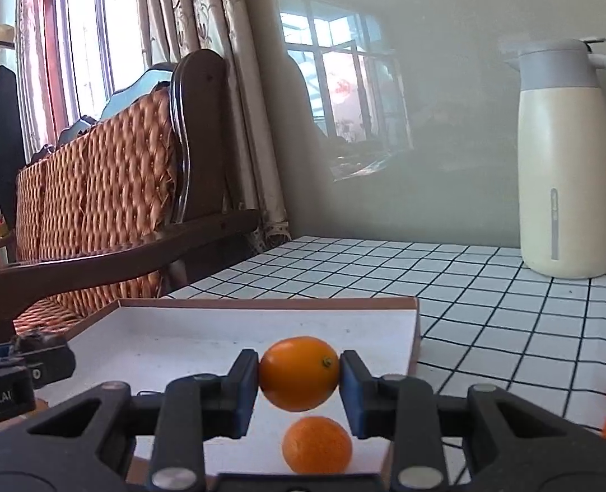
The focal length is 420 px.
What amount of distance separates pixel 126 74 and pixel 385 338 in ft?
4.659

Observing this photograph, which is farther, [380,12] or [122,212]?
[122,212]

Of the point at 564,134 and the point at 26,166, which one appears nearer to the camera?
the point at 564,134

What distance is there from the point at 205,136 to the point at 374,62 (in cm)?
34.1

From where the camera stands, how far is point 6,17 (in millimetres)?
2146

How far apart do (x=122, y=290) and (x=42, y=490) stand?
2.909ft

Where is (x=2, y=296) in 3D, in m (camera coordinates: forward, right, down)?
(0.440, -0.391, 0.061)

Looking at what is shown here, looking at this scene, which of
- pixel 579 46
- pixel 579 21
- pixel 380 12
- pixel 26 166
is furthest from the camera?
pixel 26 166

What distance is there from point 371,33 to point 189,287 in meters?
0.503

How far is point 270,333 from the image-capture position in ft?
1.262

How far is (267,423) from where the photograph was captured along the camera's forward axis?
27.2 cm

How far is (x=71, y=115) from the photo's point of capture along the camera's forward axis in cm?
178.7

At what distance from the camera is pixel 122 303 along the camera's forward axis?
0.443 meters

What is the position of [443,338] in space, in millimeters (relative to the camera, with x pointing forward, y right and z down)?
(352, 125, 82)

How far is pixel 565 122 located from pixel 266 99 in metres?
0.595

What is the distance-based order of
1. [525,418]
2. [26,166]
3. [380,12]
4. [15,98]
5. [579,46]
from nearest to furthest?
[525,418] < [579,46] < [380,12] < [26,166] < [15,98]

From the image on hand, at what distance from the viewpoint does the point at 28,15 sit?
1.544 m

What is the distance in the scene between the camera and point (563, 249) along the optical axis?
40.1cm

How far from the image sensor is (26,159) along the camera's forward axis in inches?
72.50

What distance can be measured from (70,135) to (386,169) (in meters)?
1.144

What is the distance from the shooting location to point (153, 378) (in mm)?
351

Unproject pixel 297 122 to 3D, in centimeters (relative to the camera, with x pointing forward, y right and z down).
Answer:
(78.7, -1.0, -23.8)

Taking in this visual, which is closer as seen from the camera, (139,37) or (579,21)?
(579,21)
